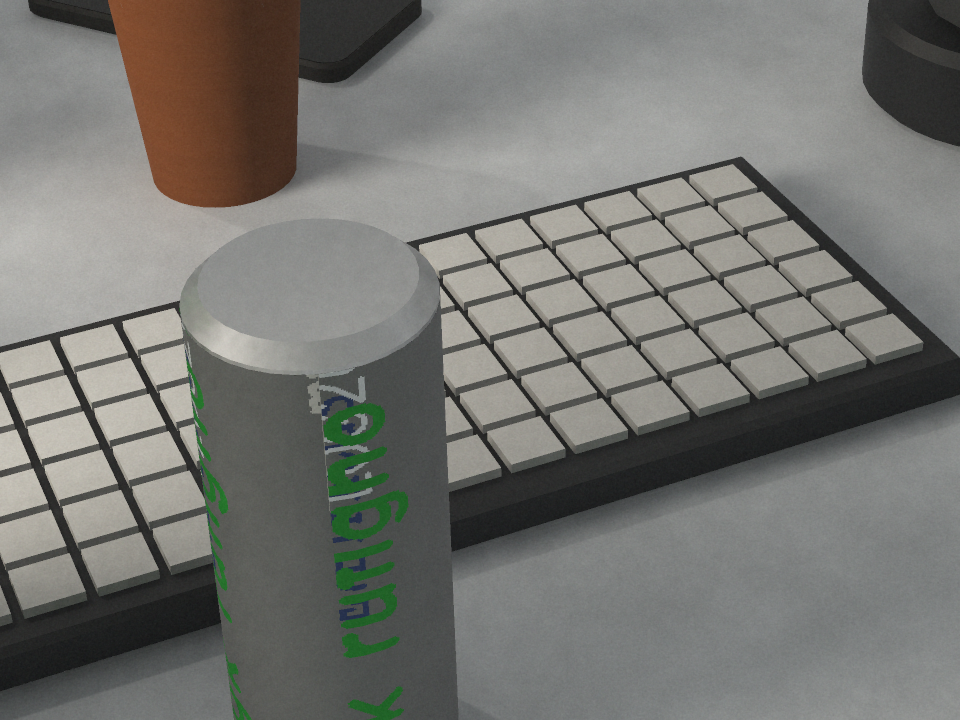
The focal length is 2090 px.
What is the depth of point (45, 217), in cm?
69.8
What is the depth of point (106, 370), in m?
0.598
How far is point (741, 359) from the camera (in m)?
0.595
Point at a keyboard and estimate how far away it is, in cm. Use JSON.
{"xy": [539, 390], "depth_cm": 58.5}
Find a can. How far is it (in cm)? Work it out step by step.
Pixel: (325, 471)
Edges: (202, 477), (447, 466)
Size in the image = sqrt((447 - 202)**2 + (477 - 466)**2) = 245 px
Real size ~ 5.1 cm
Depth = focal length * real size / size in the image = 2090 * 5.1 / 245 = 43.5 cm
